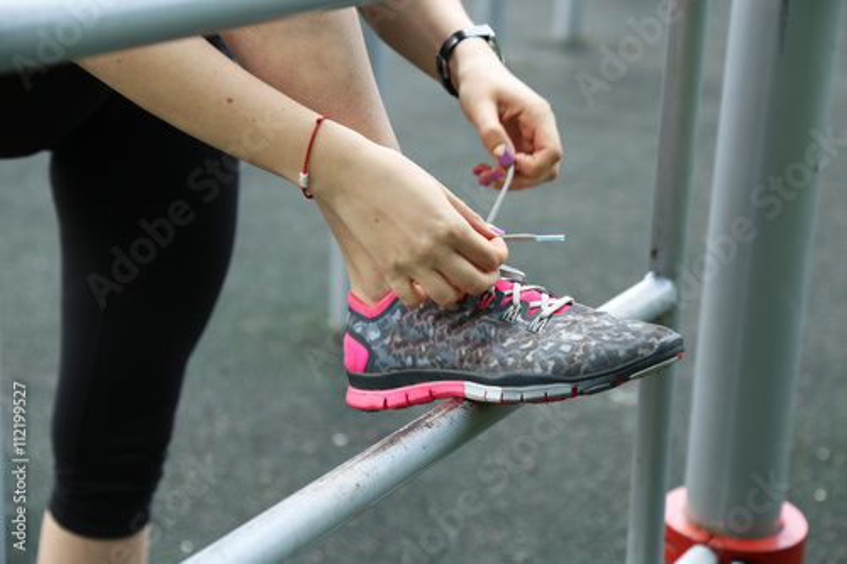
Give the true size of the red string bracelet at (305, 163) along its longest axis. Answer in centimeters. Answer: 5.7 cm
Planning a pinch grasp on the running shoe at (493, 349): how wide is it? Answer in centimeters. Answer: 10.1 cm
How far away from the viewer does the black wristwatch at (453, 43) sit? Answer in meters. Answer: 1.383 m
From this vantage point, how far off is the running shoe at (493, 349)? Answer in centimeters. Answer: 125.4 cm
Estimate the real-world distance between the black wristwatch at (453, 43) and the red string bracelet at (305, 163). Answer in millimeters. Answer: 281 mm
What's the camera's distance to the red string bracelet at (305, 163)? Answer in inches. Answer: 45.5 in
